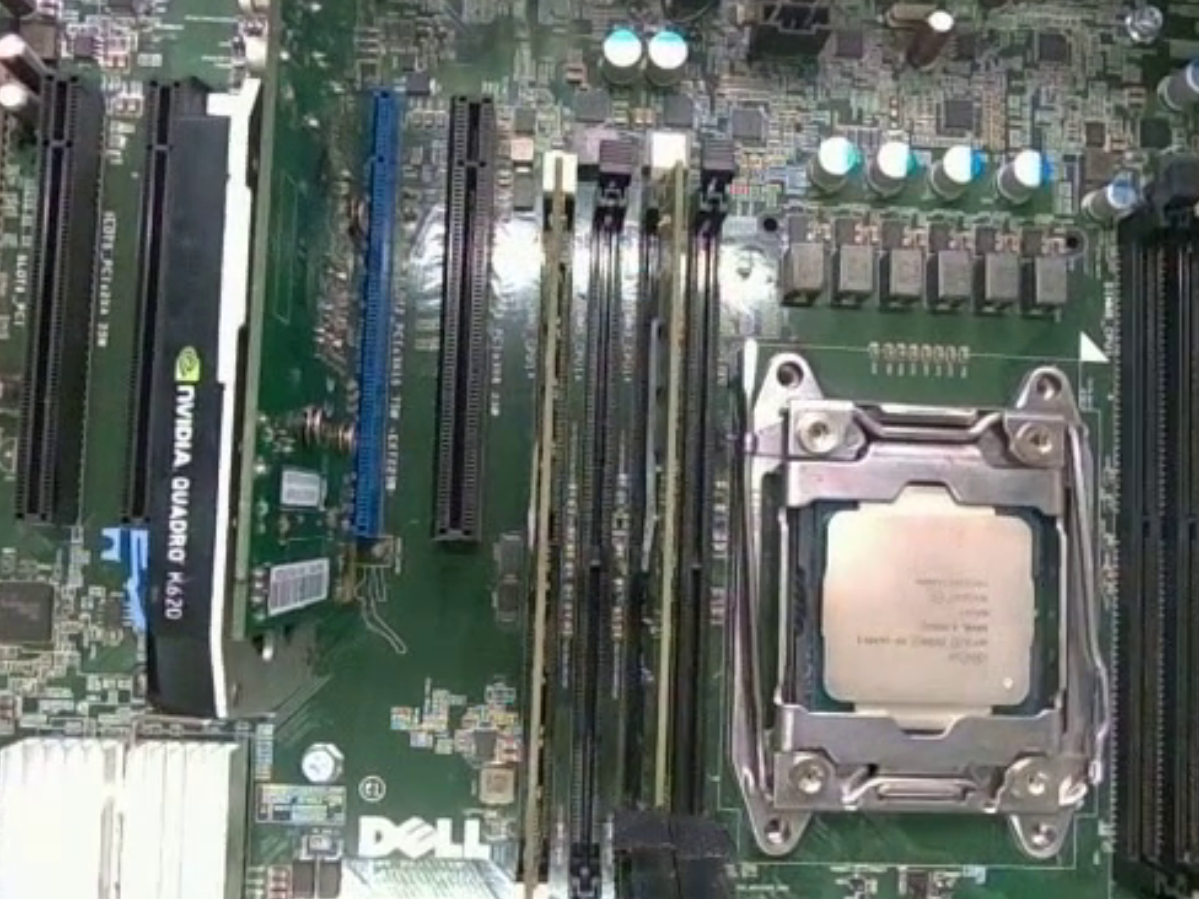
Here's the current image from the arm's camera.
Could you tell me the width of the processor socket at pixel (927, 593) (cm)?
4.4 centimeters
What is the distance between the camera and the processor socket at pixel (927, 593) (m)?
0.197 meters
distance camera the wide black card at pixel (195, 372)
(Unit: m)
0.131 meters
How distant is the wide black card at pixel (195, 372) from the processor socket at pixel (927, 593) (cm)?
14.3 centimeters
